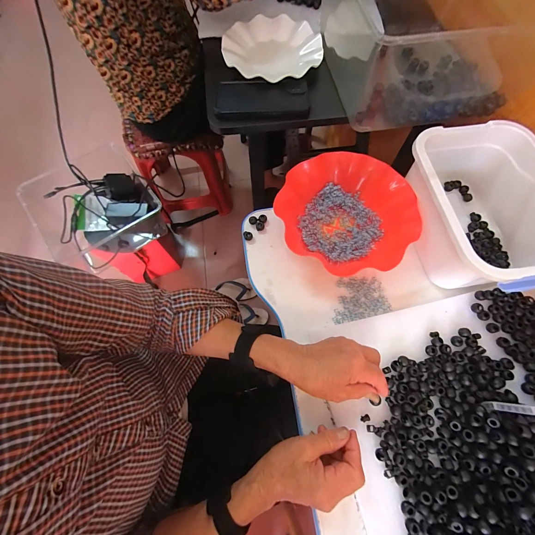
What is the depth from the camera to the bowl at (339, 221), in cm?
45.4
